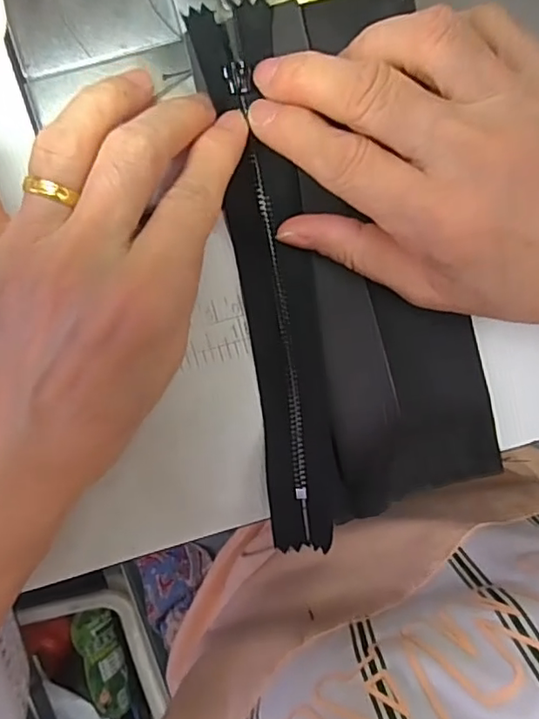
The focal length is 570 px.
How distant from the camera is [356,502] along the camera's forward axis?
0.210m

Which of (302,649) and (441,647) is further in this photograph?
(302,649)

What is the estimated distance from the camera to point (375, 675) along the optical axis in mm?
189

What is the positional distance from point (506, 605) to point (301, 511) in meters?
0.081

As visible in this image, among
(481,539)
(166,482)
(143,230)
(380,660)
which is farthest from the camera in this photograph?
(481,539)

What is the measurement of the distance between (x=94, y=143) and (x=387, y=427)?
137 mm

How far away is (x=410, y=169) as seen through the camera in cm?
17.2

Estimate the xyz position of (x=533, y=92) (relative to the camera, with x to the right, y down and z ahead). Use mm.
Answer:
(75, -76, 167)

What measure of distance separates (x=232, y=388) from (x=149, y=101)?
0.333 feet

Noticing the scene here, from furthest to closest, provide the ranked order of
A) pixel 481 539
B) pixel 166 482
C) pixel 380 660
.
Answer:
1. pixel 481 539
2. pixel 166 482
3. pixel 380 660

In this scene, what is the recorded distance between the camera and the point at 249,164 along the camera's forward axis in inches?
8.05

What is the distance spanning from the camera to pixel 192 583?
1.351 ft

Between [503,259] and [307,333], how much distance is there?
0.232 feet

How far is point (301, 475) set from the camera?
21.3cm

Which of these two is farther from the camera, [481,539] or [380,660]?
[481,539]

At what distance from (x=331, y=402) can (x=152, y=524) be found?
8.6 cm

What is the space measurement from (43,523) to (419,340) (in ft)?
0.484

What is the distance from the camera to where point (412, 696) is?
7.16 inches

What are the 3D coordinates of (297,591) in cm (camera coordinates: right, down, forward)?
(1.4, 12.0, 29.0)

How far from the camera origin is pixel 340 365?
0.698 feet

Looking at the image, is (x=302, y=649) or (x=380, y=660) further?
(x=302, y=649)

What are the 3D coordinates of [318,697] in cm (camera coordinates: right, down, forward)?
(1.6, 11.4, 18.8)

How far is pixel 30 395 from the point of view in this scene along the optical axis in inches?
6.67
